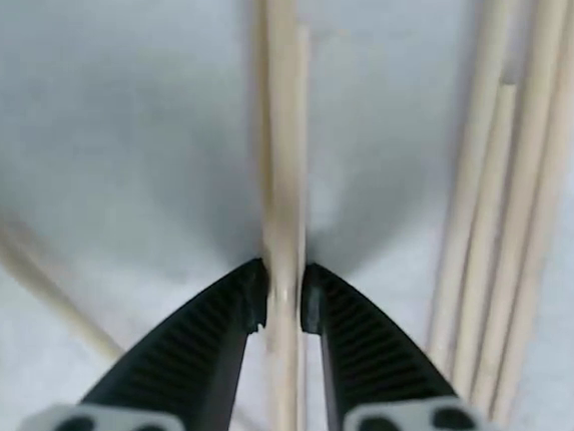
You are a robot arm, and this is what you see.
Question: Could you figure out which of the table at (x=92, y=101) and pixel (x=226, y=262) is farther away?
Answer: Of the table at (x=92, y=101) and pixel (x=226, y=262), the one farther from the camera is pixel (x=226, y=262).

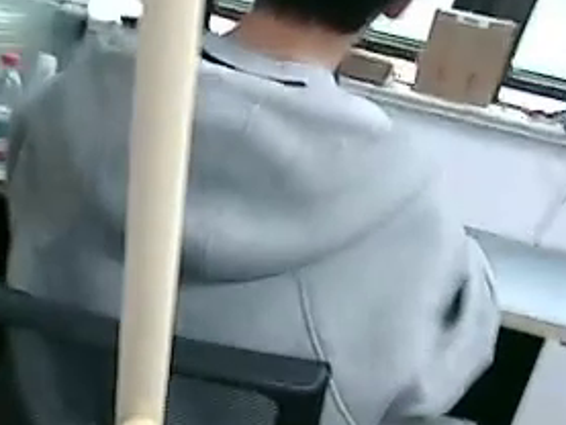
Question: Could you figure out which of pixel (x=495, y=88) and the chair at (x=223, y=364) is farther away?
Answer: Of pixel (x=495, y=88) and the chair at (x=223, y=364), the one farther from the camera is pixel (x=495, y=88).

